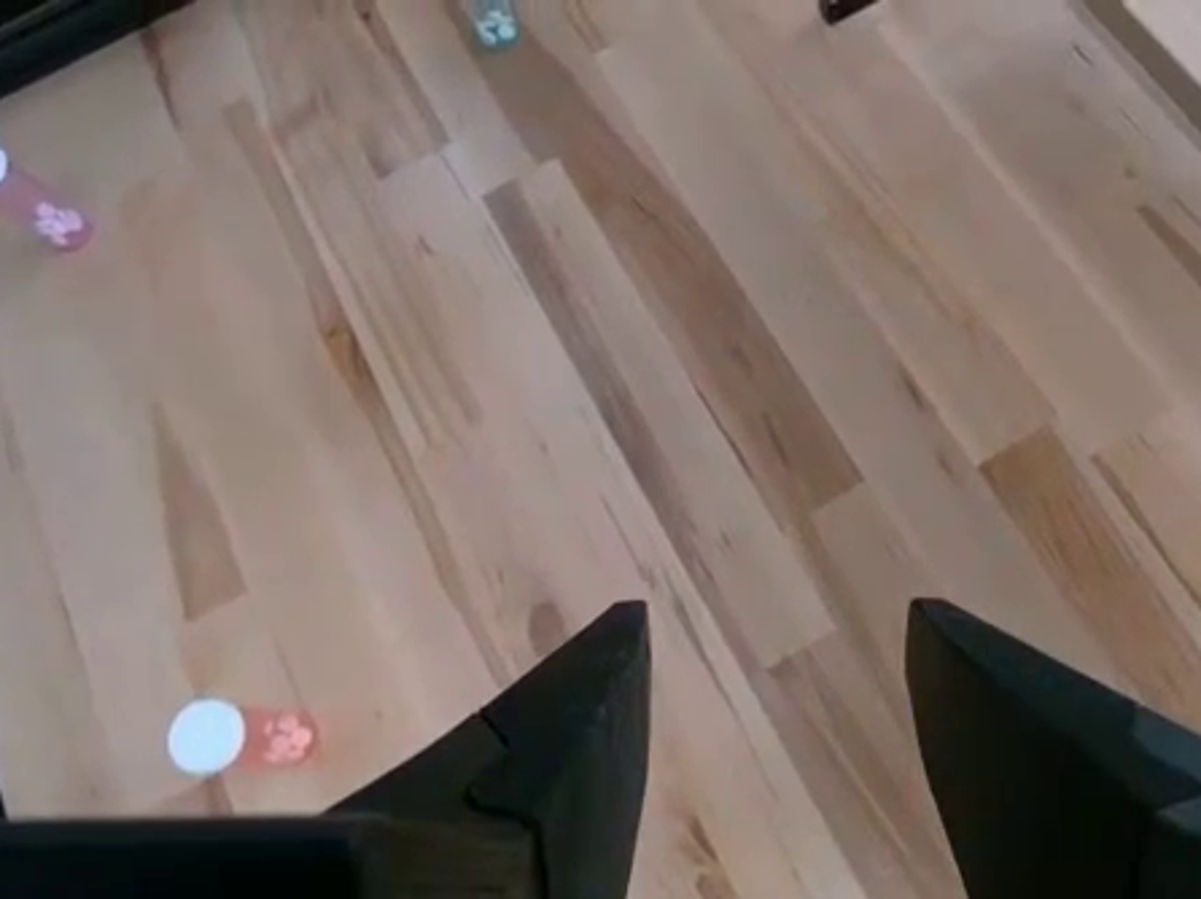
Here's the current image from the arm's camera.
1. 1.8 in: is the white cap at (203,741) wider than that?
no
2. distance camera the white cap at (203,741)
Roughly 31.4 cm.
